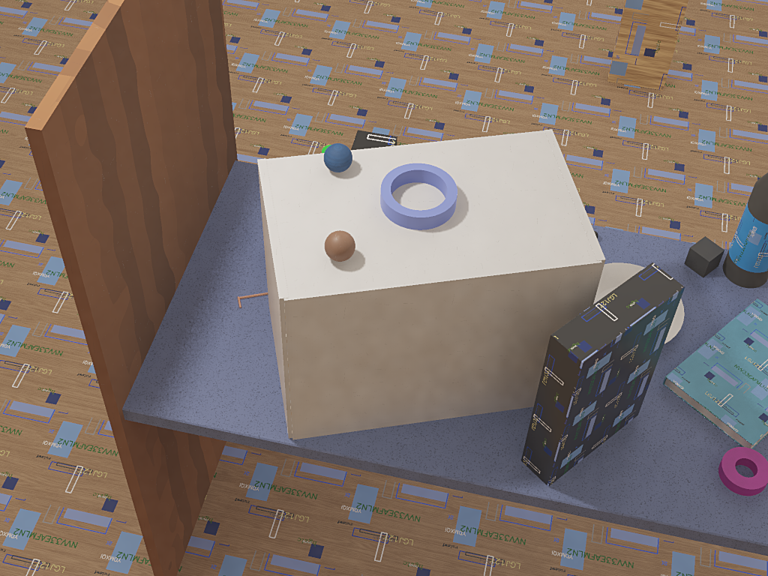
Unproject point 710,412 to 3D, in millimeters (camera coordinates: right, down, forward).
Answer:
(487, 186, 1660)

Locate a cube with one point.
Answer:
(704,256)

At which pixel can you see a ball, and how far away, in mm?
(340, 246), 1397 mm

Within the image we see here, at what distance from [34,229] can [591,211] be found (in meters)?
1.380

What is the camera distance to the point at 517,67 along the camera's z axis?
10.399 feet

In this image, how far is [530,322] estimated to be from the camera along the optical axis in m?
1.512

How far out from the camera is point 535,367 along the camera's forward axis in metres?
1.598

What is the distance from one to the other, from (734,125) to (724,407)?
1574 millimetres

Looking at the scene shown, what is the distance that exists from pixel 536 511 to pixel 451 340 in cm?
86.9

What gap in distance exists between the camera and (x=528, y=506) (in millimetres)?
2264

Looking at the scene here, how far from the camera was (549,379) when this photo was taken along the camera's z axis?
4.725 feet

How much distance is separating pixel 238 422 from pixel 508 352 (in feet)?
1.360

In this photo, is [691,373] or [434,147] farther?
[691,373]

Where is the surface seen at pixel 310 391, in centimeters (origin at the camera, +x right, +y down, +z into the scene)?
(-10.1, 14.3, 154.1)

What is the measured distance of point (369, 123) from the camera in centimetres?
299.9

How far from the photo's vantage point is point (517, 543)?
2210mm

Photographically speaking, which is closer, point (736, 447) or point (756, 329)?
point (736, 447)

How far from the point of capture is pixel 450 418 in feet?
5.445
